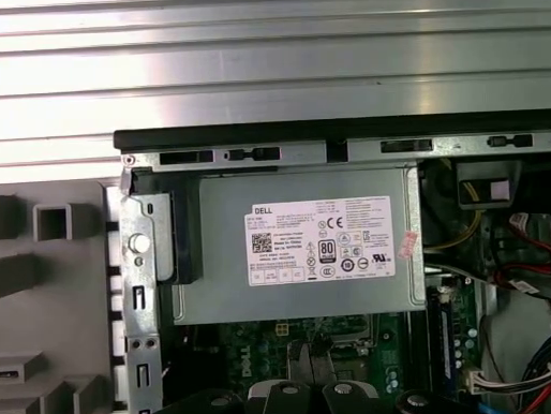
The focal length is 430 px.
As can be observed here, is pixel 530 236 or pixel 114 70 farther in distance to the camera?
pixel 114 70

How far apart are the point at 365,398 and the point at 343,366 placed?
0.940 ft

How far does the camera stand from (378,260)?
0.737 feet

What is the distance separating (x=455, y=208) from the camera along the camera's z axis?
0.376 metres

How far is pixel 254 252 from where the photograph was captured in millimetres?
224

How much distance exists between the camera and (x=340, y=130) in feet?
0.697

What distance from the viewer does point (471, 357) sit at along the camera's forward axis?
36.4 centimetres

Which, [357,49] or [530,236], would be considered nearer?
[530,236]

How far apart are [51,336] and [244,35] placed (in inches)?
12.52

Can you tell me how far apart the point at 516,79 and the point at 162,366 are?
15.04 inches

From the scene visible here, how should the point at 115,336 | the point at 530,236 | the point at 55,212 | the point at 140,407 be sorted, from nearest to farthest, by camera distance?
1. the point at 140,407
2. the point at 530,236
3. the point at 55,212
4. the point at 115,336

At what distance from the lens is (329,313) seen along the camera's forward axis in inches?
8.87

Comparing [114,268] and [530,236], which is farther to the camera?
[114,268]

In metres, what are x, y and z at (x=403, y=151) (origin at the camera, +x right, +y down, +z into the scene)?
(0.066, -0.028, 0.216)

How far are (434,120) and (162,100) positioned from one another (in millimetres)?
255

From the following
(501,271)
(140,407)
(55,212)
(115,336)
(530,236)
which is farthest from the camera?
(115,336)

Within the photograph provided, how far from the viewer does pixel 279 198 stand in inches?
8.83

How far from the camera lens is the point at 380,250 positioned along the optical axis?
0.737ft

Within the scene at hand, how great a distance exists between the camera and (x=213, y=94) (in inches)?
15.09

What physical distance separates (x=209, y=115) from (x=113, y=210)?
0.122 meters

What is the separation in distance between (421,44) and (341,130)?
0.228 m

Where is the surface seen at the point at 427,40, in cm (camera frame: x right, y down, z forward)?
(14.0, -15.4, 38.4)

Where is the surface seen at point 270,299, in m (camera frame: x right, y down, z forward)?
(-0.002, 0.048, 0.225)
